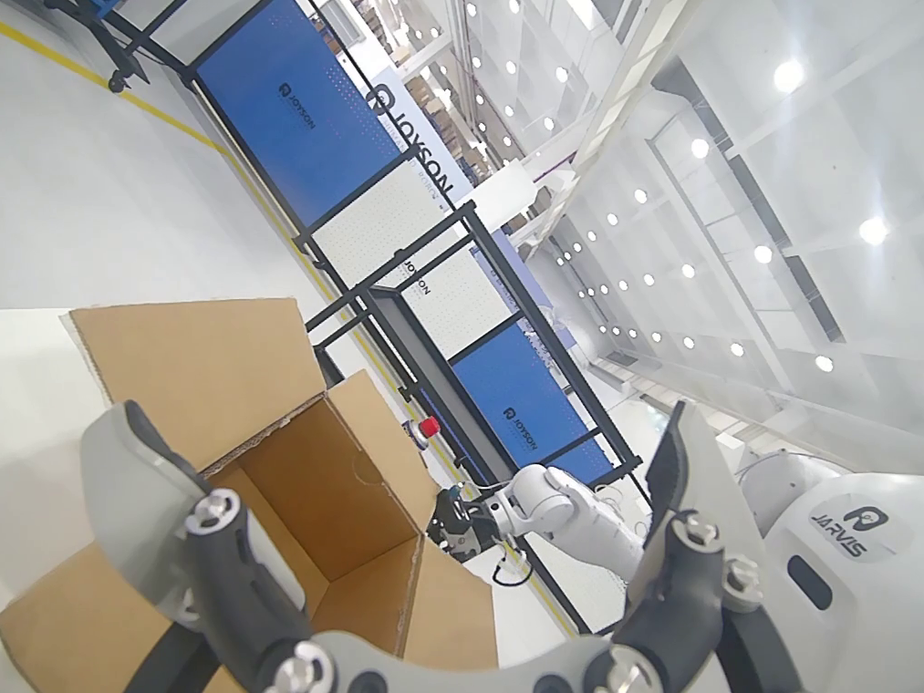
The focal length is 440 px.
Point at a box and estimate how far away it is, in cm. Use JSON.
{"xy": [229, 384], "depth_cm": 34.6}
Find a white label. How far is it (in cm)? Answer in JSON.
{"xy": [854, 524], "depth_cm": 38.7}
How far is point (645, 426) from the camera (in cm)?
580.7
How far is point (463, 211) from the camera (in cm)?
106.6
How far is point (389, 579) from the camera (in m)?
0.51
